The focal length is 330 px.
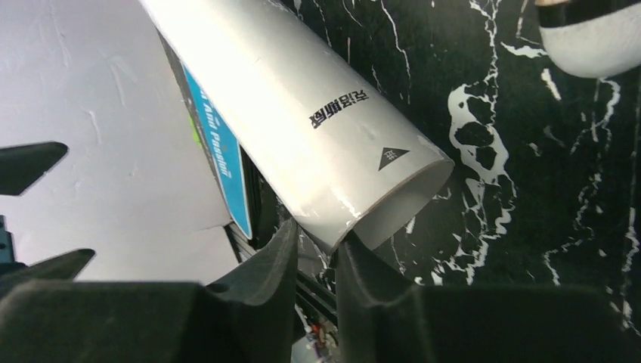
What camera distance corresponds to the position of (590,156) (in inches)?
4.17

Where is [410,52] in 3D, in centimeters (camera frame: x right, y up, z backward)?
(4.0, 6.0, -14.8)

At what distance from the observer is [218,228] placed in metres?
0.700

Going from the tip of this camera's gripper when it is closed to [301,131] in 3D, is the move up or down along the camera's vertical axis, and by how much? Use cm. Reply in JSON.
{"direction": "up", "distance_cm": 4.0}

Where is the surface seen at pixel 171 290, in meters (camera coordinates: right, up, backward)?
(-0.015, -0.011, -0.034)

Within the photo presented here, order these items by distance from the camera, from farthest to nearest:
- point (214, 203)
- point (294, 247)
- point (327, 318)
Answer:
1. point (214, 203)
2. point (327, 318)
3. point (294, 247)

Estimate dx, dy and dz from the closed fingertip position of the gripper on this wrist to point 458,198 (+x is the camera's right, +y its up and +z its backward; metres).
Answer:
(0.069, 0.013, -0.010)

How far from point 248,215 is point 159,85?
344 millimetres

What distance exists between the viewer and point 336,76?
0.441 ft

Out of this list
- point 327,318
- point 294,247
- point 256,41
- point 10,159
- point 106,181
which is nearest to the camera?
point 294,247

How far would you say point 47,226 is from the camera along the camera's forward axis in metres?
0.534

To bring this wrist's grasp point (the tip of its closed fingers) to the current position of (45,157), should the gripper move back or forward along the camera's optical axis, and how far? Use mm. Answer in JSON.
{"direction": "forward", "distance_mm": 105}

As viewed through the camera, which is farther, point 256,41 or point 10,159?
point 10,159

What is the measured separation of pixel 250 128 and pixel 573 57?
113mm

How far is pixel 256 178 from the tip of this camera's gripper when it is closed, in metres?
0.261

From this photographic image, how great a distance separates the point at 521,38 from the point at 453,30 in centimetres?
2.6

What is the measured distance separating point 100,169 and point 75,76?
0.155m

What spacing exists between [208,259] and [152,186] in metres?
0.192

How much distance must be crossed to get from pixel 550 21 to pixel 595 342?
0.080 m

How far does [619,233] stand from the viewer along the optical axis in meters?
0.108

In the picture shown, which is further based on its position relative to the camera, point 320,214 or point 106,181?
point 106,181

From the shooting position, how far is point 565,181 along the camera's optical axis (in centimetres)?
11.5

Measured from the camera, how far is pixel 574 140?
10.8 cm

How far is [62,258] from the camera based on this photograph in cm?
21.5

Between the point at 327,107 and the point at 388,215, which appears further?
the point at 388,215

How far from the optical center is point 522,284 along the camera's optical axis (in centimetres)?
14.8

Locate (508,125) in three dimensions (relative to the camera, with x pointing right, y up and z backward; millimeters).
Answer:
(72, 23, -124)
